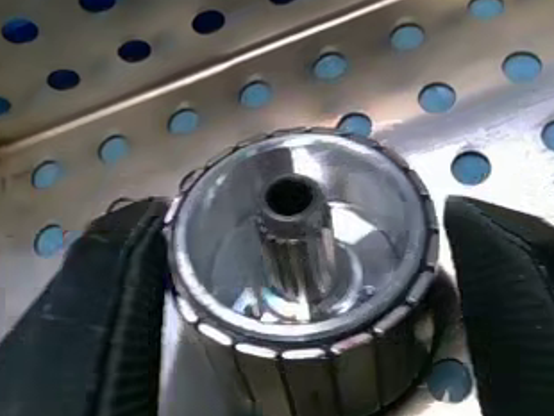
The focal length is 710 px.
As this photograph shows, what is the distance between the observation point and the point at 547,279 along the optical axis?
0.263 feet

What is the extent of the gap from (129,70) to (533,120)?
0.240ft

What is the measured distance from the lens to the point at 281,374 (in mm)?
88

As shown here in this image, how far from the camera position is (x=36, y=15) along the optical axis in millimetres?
115

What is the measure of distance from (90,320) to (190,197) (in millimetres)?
32

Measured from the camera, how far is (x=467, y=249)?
0.345 ft

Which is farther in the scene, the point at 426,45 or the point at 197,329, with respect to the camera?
the point at 426,45

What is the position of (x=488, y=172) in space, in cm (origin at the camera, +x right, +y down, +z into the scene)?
(3.4, -0.6, 11.8)

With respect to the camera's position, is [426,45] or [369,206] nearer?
[369,206]

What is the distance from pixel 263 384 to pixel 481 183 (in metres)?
0.050

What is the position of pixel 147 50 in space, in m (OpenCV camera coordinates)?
(-0.025, -0.030, 0.131)

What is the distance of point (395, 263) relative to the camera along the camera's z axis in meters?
0.096

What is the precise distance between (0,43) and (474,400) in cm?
9.5

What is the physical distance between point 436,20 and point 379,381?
0.232ft

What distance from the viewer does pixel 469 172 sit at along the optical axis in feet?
0.391

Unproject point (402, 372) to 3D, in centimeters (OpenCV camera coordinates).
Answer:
(1.6, 2.1, 9.7)

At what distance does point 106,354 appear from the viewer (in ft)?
0.226

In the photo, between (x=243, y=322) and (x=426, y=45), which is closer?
(x=243, y=322)

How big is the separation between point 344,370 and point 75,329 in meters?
0.033

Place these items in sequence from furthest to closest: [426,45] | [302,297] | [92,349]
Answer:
[426,45] → [302,297] → [92,349]

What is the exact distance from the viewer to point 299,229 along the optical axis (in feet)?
0.287

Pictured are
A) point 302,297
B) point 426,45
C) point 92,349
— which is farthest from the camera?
point 426,45

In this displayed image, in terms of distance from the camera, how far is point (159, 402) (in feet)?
0.357
